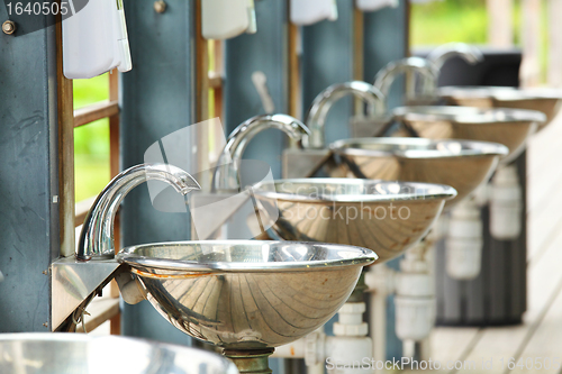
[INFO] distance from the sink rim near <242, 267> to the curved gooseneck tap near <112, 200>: 0.25 m.
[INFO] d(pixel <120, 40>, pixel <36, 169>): 0.23 m.
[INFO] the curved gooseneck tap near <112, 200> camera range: 1.84 m.
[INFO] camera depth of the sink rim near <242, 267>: 1.73 m.
